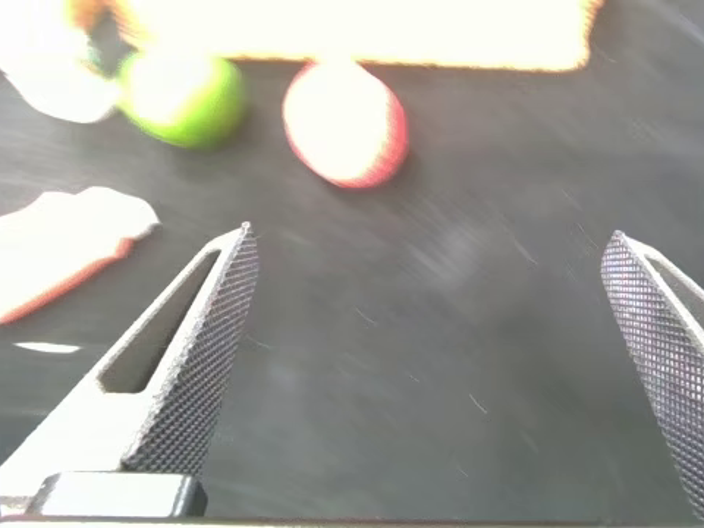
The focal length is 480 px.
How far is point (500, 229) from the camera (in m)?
0.31
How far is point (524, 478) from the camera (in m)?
0.24
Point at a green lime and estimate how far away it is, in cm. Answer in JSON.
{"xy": [184, 97], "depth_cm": 32.8}
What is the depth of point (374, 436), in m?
0.25
